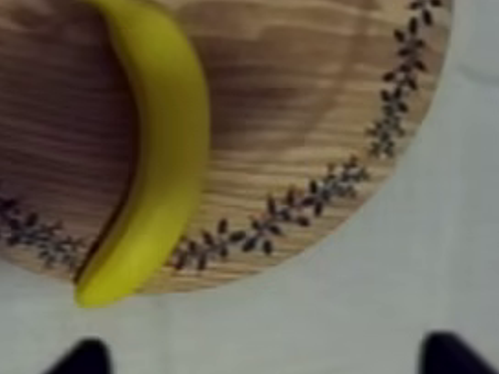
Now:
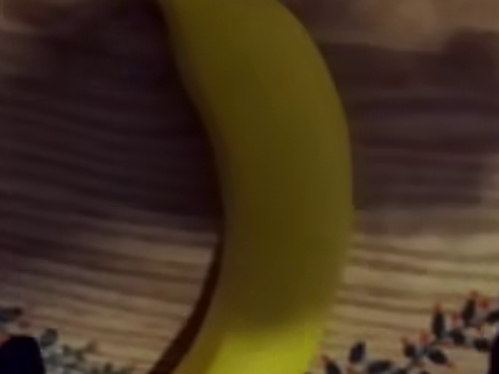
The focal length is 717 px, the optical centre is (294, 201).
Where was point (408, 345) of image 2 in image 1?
[254, 221]
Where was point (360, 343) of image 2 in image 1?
[224, 220]
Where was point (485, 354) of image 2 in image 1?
[304, 228]
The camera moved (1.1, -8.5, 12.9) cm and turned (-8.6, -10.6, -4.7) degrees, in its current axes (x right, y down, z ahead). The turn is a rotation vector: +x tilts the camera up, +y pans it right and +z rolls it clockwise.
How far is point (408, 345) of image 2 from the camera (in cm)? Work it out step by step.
In image 1: (254, 221)
Lens distortion: small
With the camera's turn undone = (254, 221) rotated by (8.6, 10.6, 4.7) degrees = (390, 115)
Disparity in y = 115 - 345 = -230 px
Pixels from centre = 115 - 201 = -86 px
Depth = (focal length * move down - pixels from centre * move ahead) / disparity = (717 * (-8.5) - (-86) * 12.9) / (-230) = (-6094.5 - (-1109.4)) / (-230) = -4985.1 / (-230) = 21.7 cm
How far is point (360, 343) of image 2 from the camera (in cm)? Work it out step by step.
In image 1: (224, 220)
Lens distortion: small
With the camera's turn undone = (224, 220) rotated by (8.6, 10.6, 4.7) degrees = (360, 111)
Disparity in y = 111 - 343 = -232 px
Pixels from centre = 111 - 201 = -90 px
Depth = (focal length * move down - pixels from centre * move ahead) / disparity = (717 * (-8.5) - (-90) * 12.9) / (-232) = (-6094.5 - (-1161)) / (-232) = -4933.5 / (-232) = 21.3 cm
